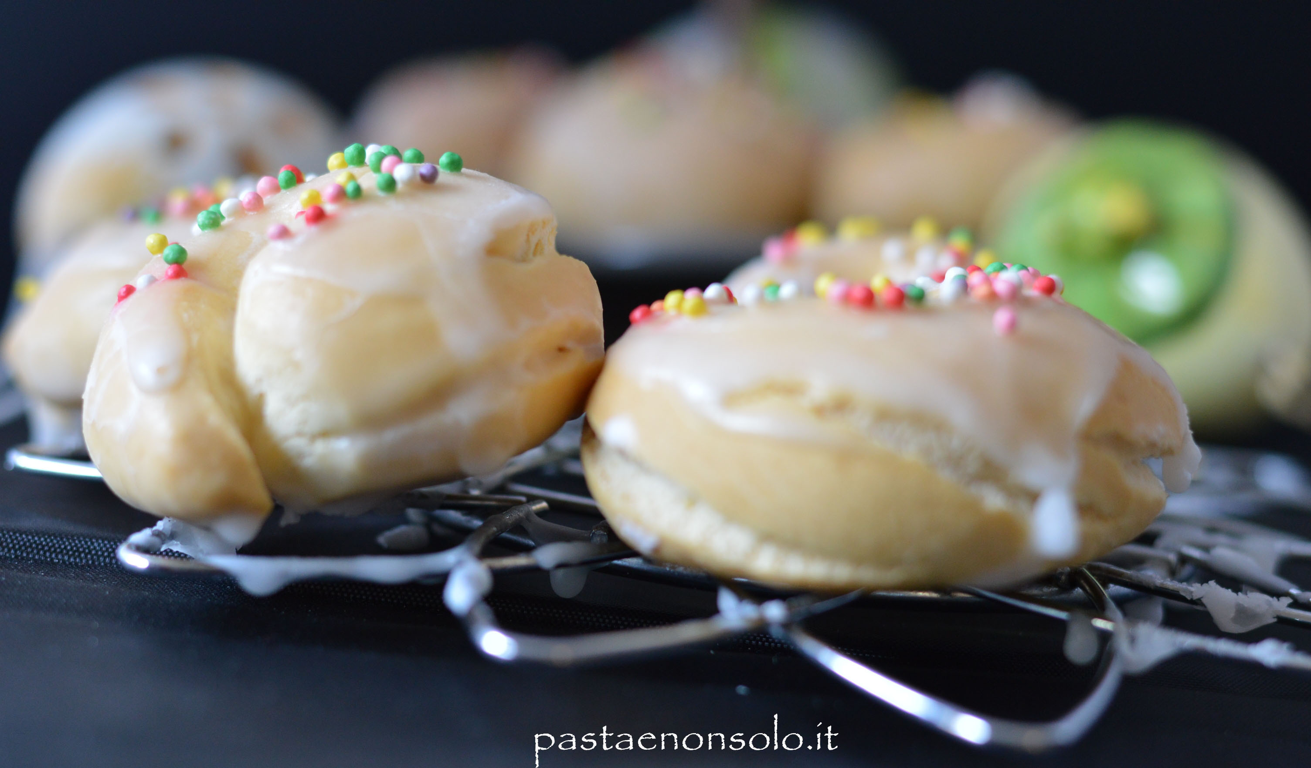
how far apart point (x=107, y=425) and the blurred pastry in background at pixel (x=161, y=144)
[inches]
6.2 inches
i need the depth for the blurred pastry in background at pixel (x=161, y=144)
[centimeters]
Depth: 29.7 centimeters.
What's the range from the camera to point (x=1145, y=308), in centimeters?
It's about 29.8 centimeters away.
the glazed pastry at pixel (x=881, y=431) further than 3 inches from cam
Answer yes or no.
Yes
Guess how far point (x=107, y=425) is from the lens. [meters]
It's roughly 0.154 meters from the lens.
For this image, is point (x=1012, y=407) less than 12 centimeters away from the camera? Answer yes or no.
No
